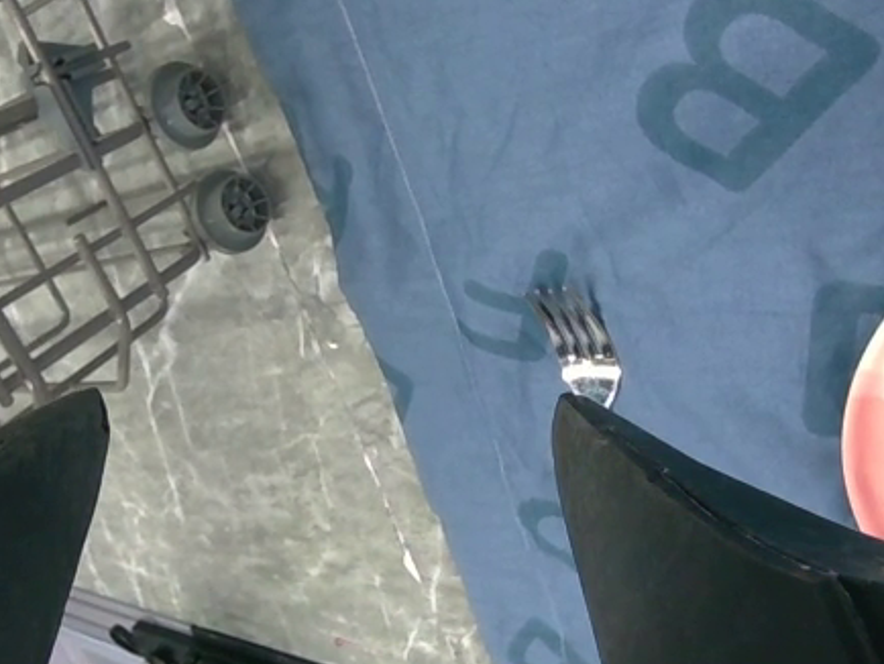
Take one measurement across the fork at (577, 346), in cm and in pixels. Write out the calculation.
Actual size ≈ 2.1 cm
Opposite edges: (556, 355), (607, 334)
Size in the image = sqrt((607 - 556)^2 + (355 - 334)^2) = 55 px
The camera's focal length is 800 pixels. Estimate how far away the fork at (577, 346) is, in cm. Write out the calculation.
Depth = focal length * actual size / size in the image = 800 * 2.1 / 55 = 30.5 cm
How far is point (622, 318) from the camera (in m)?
0.279
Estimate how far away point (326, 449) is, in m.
0.422
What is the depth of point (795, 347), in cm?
24.9
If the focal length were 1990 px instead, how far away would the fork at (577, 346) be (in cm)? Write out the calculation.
Depth = focal length * actual size / size in the image = 1990 * 2.1 / 55 = 76.0 cm
